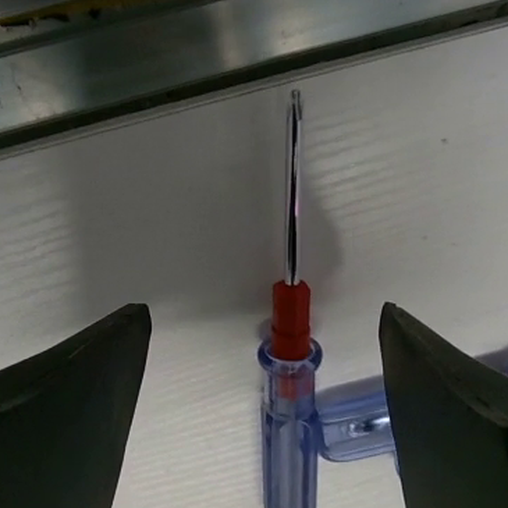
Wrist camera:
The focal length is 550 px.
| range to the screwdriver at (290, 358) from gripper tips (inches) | 1.0 |
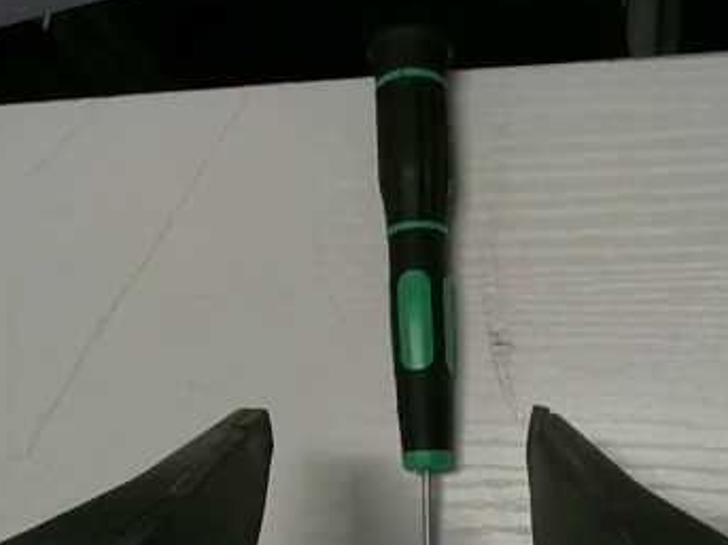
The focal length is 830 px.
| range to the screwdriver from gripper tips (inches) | 3.4 |
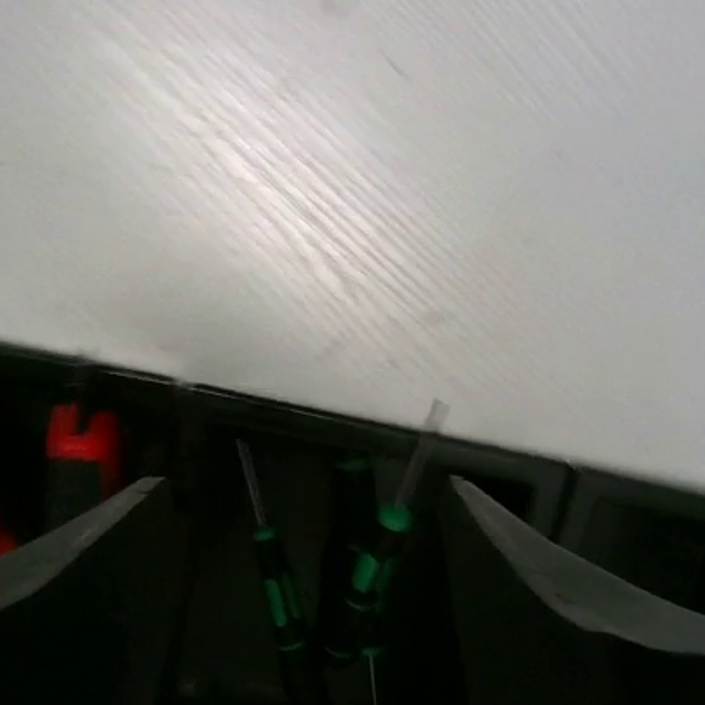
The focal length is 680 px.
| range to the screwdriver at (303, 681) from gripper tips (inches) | 6.2 |
